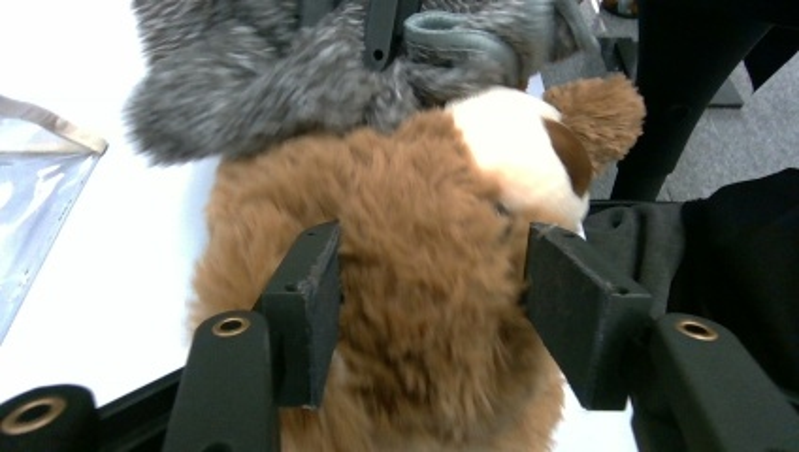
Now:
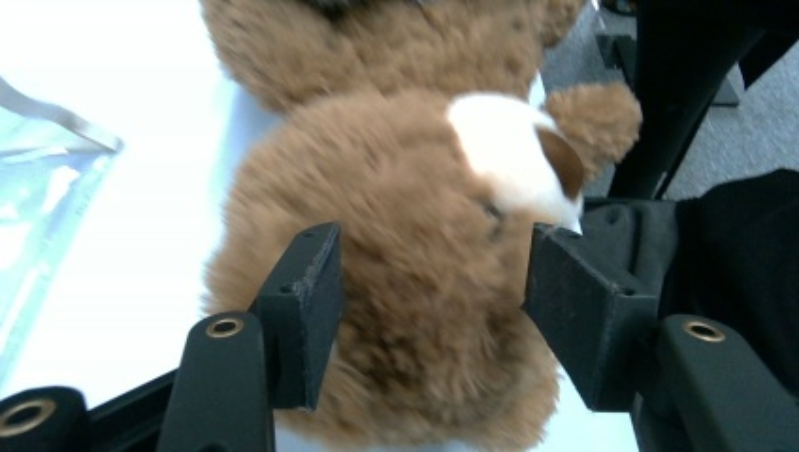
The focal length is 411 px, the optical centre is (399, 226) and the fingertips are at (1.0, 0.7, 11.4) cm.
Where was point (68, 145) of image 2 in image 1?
[50, 147]
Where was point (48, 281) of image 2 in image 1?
[26, 288]
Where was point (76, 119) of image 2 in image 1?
[59, 121]
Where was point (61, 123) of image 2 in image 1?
[41, 124]
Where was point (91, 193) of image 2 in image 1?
[73, 196]
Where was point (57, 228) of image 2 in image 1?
[37, 233]
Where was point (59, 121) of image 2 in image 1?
[39, 122]
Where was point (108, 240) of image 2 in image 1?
[89, 245]
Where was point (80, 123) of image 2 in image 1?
[63, 125]
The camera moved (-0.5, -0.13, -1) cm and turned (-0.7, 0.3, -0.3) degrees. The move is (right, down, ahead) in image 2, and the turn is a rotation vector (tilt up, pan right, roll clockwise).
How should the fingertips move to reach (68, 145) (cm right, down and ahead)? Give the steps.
Match in image 1: (50, 147)
Lens distortion: small
With the camera's turn undone = (50, 147) rotated by (0.7, -0.3, 0.3) degrees = (46, 140)
Shift in x = 46 - 68 = -22 px
Pixels from centre = 46 - 399 = -353 px
Depth = (focal length * move right - pixels from centre * move ahead) / shift = (411 * (-0.5) - (-353) * (-1)) / (-22) = (-205.5 - 353) / (-22) = -558.5 / (-22) = 25.4 cm
Right of the camera ~ -20.7 cm
Down from the camera ~ -5.0 cm
Offset = (right, down, depth) - fingertips = (-20.7, -5.0, 25.4) - (1.0, 0.7, 11.4) = (-21.7, -5.7, 14.0) cm
Would the fingertips close on that exact spot? no
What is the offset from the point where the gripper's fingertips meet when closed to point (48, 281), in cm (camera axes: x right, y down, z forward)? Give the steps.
Match in image 1: (26, 288)
Lens distortion: small
With the camera's turn undone = (26, 288) rotated by (0.7, -0.3, 0.3) degrees = (22, 281)
Shift in x = 22 - 48 = -26 px
Pixels from centre = 22 - 399 = -377 px
Depth = (focal length * move right - pixels from centre * move ahead) / shift = (411 * (-0.5) - (-377) * (-1)) / (-26) = (-205.5 - 377) / (-26) = -582.5 / (-26) = 22.4 cm
Right of the camera ~ -19.4 cm
Down from the camera ~ 3.1 cm
Offset = (right, down, depth) - fingertips = (-19.4, 3.1, 22.4) - (1.0, 0.7, 11.4) = (-20.4, 2.4, 11.0) cm
Would the fingertips close on that exact spot? no
